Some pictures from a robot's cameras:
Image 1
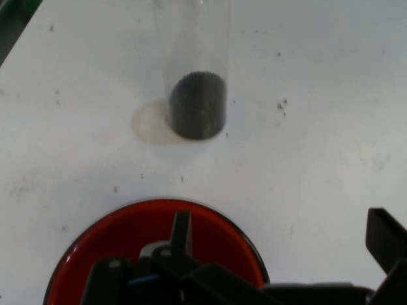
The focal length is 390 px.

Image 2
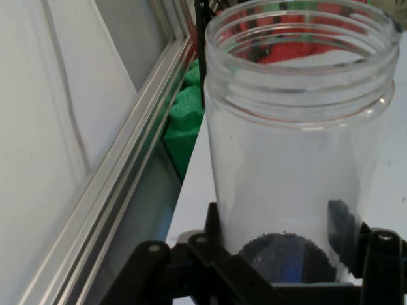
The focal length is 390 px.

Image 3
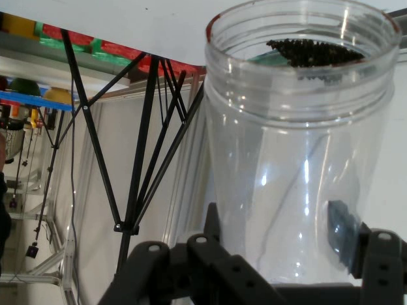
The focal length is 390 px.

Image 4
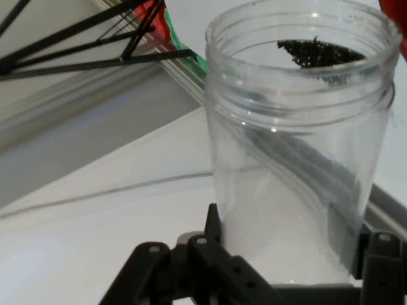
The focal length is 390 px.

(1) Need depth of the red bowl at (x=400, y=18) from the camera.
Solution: 23.0cm
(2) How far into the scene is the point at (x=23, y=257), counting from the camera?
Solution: 75.2cm
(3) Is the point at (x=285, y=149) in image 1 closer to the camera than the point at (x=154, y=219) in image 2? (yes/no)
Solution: yes
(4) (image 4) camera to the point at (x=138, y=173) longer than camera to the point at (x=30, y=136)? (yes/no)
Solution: no
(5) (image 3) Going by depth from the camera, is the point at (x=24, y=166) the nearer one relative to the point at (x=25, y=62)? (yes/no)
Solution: no
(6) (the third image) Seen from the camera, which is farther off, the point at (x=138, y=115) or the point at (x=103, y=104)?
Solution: the point at (x=103, y=104)
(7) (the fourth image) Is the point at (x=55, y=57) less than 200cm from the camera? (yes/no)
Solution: yes
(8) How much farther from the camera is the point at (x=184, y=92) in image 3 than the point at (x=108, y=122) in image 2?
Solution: 52.8cm
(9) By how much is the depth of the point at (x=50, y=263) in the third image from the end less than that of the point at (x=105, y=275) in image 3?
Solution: 157.1cm
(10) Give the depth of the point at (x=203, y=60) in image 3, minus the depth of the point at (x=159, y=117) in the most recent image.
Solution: -21.7cm
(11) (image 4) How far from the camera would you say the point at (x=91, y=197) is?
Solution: 83.4cm
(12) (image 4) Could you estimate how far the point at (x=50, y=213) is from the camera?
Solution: 82.7cm
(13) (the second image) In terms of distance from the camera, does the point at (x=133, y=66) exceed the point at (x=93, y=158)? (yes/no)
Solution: yes
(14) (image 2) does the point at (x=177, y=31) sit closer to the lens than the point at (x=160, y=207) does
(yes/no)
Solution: no
